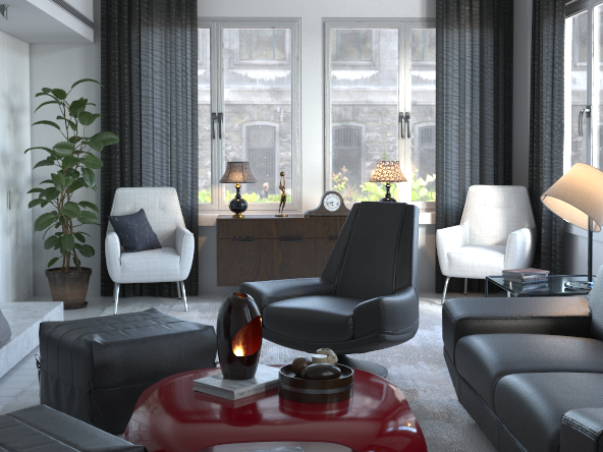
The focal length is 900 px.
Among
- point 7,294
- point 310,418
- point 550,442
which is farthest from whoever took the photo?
point 7,294

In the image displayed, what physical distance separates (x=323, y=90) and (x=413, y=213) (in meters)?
2.46

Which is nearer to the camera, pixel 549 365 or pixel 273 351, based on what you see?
pixel 549 365

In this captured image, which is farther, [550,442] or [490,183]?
[490,183]

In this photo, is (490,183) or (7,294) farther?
(490,183)

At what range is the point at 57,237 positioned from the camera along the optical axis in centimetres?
623

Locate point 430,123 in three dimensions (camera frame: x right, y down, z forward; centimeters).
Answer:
(98, -78, 687)

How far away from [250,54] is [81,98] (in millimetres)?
1292

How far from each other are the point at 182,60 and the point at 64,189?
4.40 feet

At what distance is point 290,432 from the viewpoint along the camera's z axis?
2.63m

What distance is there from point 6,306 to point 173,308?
46.0 inches

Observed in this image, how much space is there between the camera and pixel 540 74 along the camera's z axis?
6404 millimetres

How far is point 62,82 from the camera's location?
670cm

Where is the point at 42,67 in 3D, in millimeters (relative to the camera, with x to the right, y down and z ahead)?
(-1932, -1181, 6686)

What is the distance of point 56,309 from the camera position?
5.47m

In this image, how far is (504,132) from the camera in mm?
6797

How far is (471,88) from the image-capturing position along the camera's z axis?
6.73m

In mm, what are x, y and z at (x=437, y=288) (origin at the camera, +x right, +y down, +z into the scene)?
(1022, 469, 6810)

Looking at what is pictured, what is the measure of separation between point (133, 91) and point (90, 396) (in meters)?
3.57

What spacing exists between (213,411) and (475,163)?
441 cm

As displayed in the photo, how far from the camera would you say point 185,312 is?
6096 mm

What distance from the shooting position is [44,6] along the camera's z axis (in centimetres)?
512

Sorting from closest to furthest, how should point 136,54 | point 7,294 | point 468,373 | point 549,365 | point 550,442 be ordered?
point 550,442 → point 549,365 → point 468,373 → point 7,294 → point 136,54
